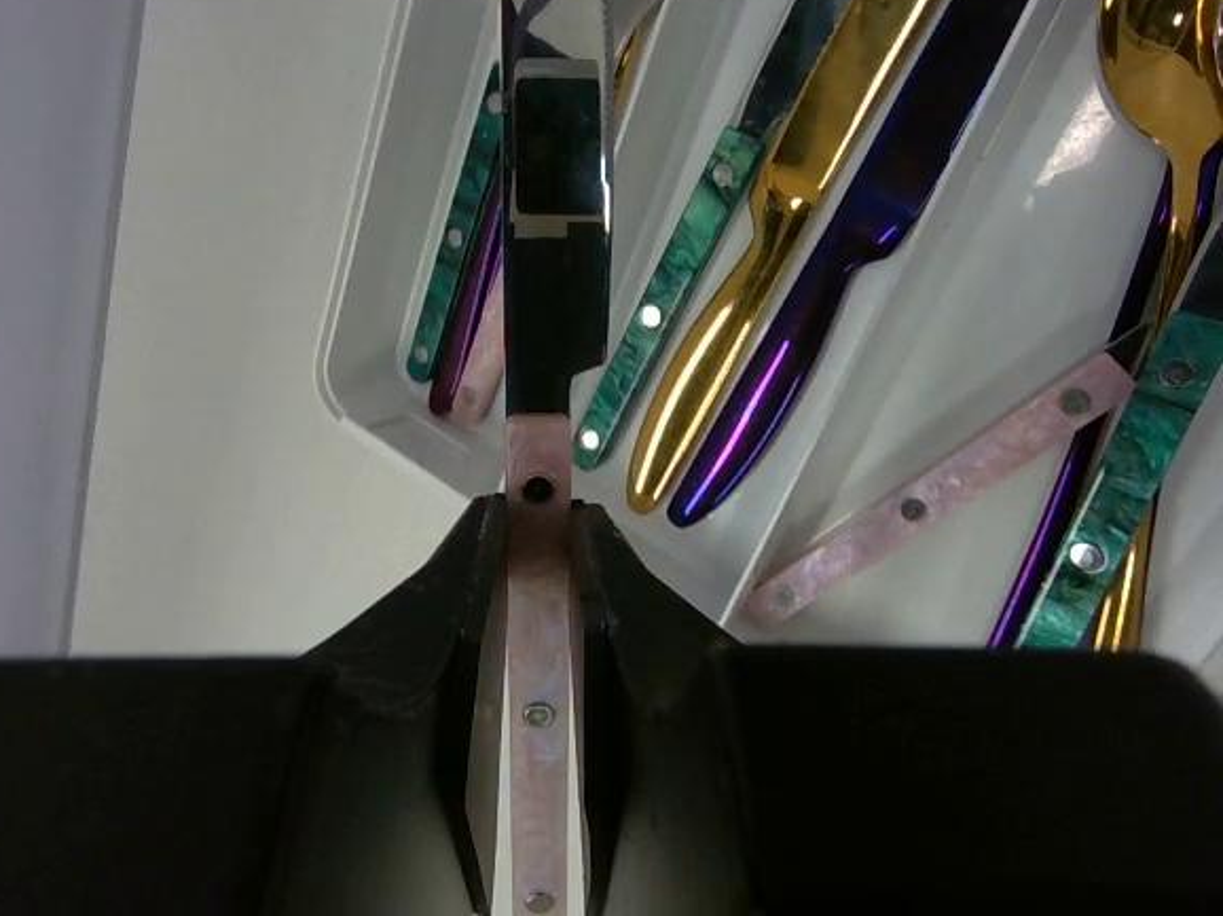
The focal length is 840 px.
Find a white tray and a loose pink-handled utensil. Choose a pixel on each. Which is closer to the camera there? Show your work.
White tray: at (373, 324), depth ≈ 29.9 cm
Loose pink-handled utensil: at (946, 491), depth ≈ 21.3 cm
Depths: 21.3 < 29.9
Closer to the camera: loose pink-handled utensil
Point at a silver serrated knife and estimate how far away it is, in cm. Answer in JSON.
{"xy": [551, 174], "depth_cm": 12.5}
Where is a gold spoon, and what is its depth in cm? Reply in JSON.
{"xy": [1171, 26], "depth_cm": 15.8}
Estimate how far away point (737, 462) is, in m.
0.249
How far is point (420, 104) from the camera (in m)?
0.265
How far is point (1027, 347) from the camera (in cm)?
20.4
